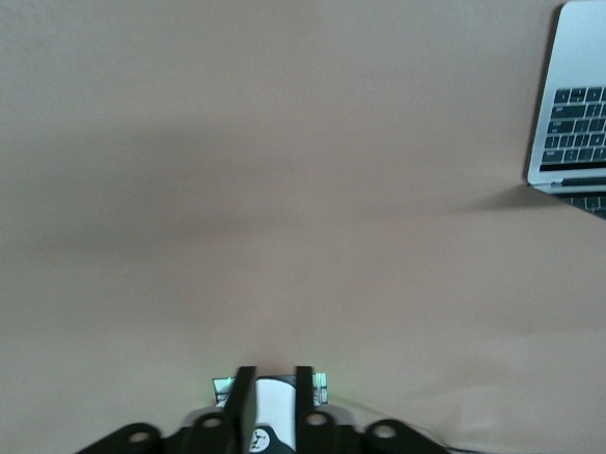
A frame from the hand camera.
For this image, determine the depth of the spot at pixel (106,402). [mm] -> Approx. 697mm.
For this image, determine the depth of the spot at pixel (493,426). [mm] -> Approx. 733mm.
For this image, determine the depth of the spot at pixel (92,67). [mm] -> Approx. 470mm.
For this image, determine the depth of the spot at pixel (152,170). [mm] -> Approx. 523mm.
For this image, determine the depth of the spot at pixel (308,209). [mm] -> Approx. 547mm.
